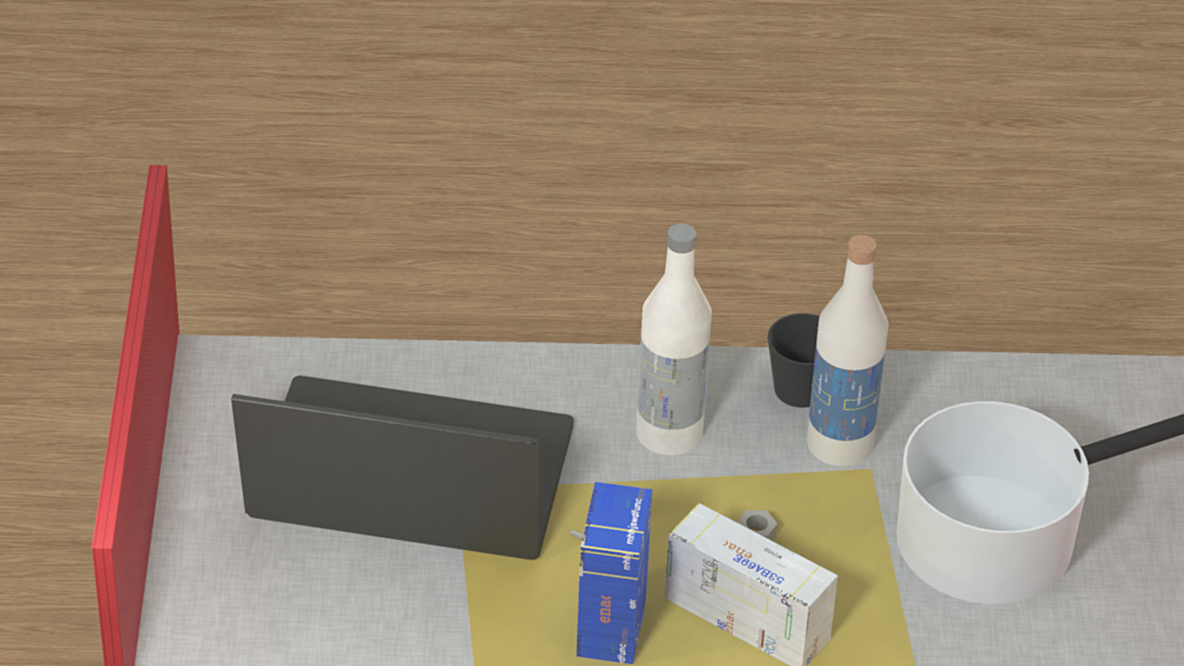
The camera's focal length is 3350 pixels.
- Checking: how far is the box located at x=750, y=586 from my camera right now?
(a) 1.60 m
(b) 3.52 m
- b
- Depth-wise, which is further back, the bottle located at x=674, y=353 or point x=923, y=344?
(a) the bottle located at x=674, y=353
(b) point x=923, y=344
- b
- I'm wondering how far the bottle located at x=674, y=353 is from the box located at x=750, y=586.
(a) 0.08 m
(b) 0.19 m
(c) 0.30 m
(d) 0.12 m
- c
- From where this photo was taken, how far away is point x=1118, y=346?
(a) 2.62 m
(b) 1.42 m
(c) 4.83 m
- c
- I need to know which of point x=631, y=342 and the cup located at x=793, y=357 is farther from the camera.
(a) point x=631, y=342
(b) the cup located at x=793, y=357
- a
